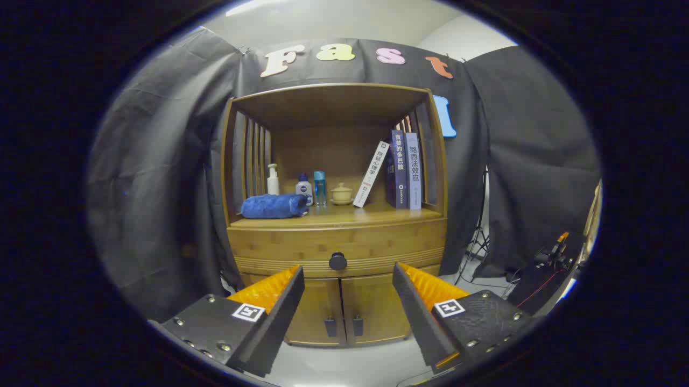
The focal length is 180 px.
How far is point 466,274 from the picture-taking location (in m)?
1.039

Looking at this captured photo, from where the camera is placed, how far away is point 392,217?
15.78 inches

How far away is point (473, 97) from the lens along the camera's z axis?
755mm

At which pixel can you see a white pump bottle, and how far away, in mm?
[273,180], 589 mm

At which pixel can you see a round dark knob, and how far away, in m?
[338, 261], 0.339 m

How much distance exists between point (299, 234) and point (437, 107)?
99.9 cm

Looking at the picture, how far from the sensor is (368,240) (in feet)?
1.218

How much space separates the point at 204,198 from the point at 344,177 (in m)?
0.653

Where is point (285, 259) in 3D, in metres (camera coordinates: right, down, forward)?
(-0.144, 0.152, 0.360)

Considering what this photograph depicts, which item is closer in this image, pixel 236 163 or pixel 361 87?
pixel 361 87

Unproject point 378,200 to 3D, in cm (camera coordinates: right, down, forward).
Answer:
(11.8, 0.1, 70.6)

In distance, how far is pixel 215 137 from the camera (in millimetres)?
622

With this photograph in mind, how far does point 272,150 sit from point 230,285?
845 mm

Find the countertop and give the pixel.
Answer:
(366, 216)

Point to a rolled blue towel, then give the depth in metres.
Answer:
[273, 206], 0.410 metres

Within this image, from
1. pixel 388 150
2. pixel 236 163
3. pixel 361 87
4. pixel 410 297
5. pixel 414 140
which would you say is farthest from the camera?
pixel 236 163

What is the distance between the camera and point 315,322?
38.7 centimetres

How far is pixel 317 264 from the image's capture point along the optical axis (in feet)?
1.205

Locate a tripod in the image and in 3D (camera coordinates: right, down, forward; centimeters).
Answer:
[477,242], at (96.3, 35.8, 103.5)

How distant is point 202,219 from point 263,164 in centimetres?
42.1

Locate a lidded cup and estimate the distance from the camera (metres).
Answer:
(341, 194), 0.612 metres

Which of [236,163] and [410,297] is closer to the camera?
[410,297]

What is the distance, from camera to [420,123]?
46.5cm
